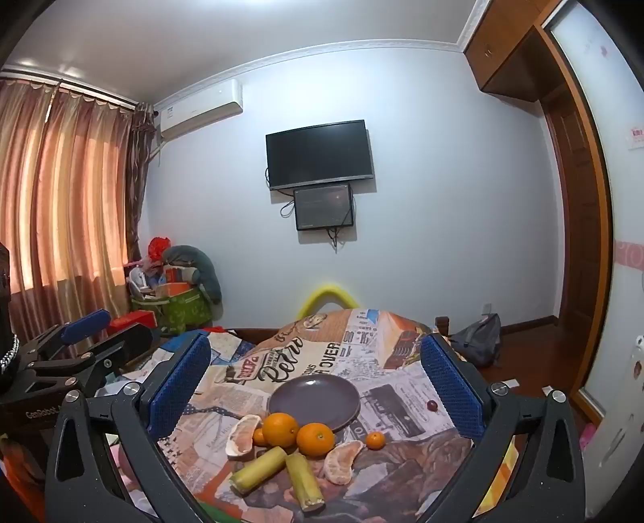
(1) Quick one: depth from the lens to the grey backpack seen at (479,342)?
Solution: approx. 1290 millimeters
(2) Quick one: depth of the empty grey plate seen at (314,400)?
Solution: approx. 495 millimeters
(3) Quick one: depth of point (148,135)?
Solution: approx. 1803 millimeters
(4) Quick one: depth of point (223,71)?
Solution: approx. 1640 millimeters
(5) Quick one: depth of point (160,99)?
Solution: approx. 1746 millimeters
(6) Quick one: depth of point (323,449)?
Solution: approx. 326 millimeters
